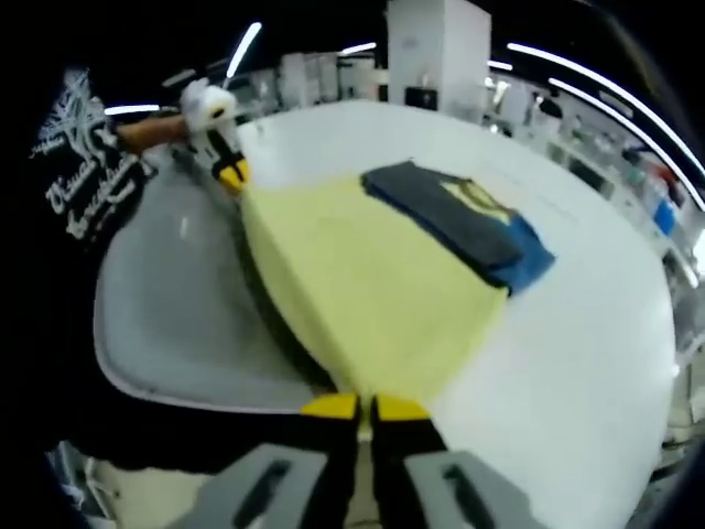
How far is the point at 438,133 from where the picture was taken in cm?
65.3

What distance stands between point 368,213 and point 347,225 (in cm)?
4.1

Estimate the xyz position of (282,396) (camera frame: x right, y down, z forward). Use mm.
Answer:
(-61, 85, 157)

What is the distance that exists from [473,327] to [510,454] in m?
0.120

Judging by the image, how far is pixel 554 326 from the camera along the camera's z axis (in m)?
0.189

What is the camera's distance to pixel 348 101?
138.0cm

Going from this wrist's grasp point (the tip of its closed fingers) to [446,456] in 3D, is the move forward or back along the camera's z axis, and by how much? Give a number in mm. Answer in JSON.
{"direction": "back", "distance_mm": 74}

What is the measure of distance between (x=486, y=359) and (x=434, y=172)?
0.363 meters

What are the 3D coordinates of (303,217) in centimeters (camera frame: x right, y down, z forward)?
(-6.9, -8.1, 25.9)

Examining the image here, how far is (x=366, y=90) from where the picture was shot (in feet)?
13.511

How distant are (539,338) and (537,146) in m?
2.451

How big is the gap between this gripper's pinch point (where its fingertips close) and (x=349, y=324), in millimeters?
54

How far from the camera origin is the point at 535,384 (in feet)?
0.507

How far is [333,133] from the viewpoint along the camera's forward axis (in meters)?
0.625

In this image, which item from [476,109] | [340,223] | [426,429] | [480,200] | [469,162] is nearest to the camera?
[426,429]

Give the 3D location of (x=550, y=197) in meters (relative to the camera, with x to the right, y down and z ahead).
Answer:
(0.452, -0.213, 0.389)

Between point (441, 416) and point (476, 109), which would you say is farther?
point (476, 109)

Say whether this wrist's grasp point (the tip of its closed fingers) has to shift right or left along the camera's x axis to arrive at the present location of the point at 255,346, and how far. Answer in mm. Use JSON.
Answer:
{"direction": "left", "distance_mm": 107}

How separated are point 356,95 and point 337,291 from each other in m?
6.227

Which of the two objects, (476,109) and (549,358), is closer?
(549,358)

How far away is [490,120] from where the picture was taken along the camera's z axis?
2.332 meters

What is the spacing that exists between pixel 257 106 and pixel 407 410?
240.80 inches

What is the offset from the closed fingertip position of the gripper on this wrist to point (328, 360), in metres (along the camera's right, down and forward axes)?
(-0.032, -0.009, 0.011)

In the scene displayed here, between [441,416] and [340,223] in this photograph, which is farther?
[340,223]

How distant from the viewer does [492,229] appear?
0.279 meters

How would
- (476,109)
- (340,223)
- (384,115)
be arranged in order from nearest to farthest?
(340,223)
(384,115)
(476,109)

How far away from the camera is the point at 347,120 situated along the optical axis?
78.9 cm
